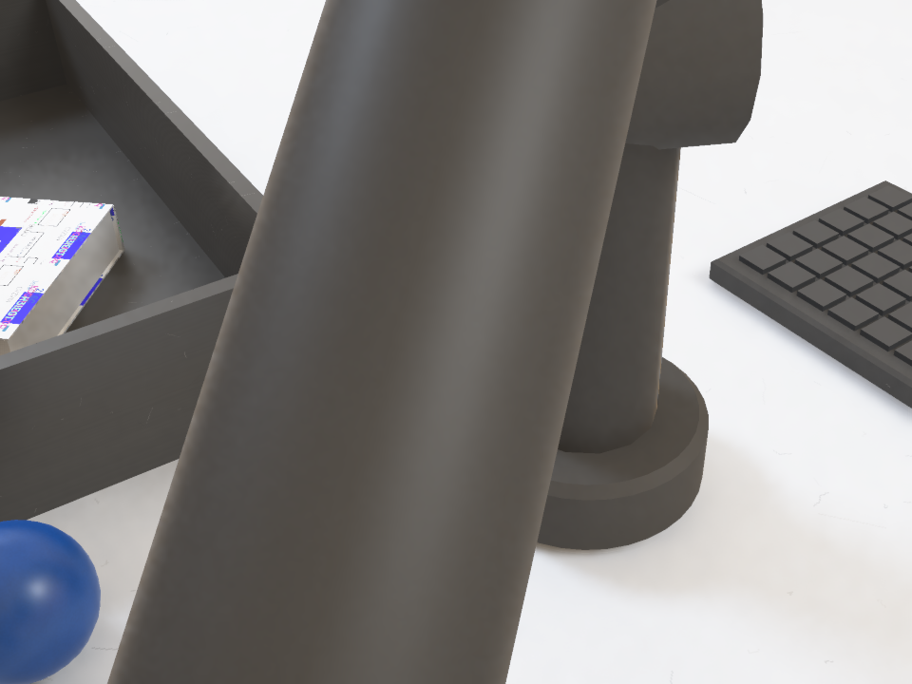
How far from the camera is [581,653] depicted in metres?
0.42

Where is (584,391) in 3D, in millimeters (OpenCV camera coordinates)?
(47, 18, 437)

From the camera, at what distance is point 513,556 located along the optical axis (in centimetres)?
17.6

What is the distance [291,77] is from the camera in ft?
2.65

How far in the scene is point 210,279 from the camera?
61.4cm

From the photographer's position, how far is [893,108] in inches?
29.23

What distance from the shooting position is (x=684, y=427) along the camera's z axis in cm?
46.4

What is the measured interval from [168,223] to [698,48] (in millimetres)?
386

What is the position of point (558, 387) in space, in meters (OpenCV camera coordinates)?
(0.016, 0.007, 0.187)

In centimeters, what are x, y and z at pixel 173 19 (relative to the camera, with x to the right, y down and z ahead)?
(-21.3, -24.3, 89.6)

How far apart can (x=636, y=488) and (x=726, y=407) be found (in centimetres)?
10.2

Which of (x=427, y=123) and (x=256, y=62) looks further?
(x=256, y=62)

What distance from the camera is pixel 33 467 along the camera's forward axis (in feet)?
1.56

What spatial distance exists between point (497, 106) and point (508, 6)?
18 millimetres

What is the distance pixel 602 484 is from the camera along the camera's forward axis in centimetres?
44.1

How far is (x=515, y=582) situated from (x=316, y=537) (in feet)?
0.11

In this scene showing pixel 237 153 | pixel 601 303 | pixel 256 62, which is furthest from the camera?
pixel 256 62

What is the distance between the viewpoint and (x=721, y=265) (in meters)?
0.59

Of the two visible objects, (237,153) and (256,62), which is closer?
(237,153)

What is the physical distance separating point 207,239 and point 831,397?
32.0cm

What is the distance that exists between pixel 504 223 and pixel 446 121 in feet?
0.06

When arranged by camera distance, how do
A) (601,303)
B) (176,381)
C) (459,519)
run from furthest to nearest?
1. (176,381)
2. (601,303)
3. (459,519)

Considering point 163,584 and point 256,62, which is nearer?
point 163,584
